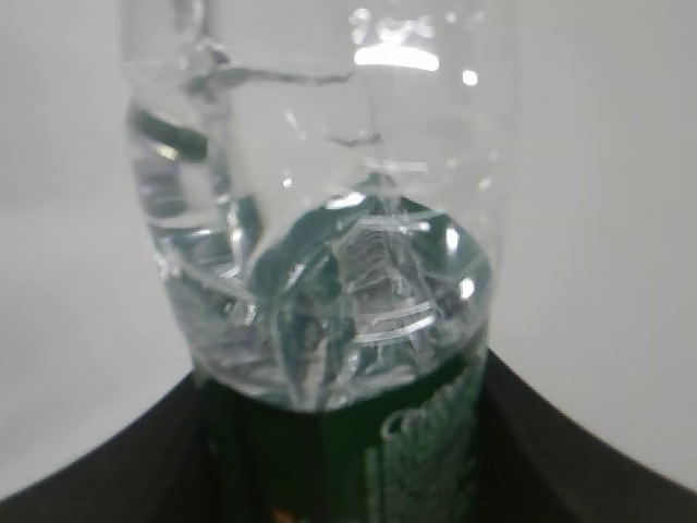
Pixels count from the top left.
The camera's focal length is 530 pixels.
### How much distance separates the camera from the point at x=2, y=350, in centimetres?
Close to 22.8 centimetres.

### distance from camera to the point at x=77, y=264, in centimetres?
I'd estimate 25.2 centimetres.

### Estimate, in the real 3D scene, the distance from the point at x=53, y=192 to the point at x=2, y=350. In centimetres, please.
Roughly 7.3 centimetres.

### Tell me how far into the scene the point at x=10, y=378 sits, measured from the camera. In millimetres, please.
229 millimetres or so.

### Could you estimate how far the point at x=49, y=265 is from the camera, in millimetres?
That's 252 millimetres.

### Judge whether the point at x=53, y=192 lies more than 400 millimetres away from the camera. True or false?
false

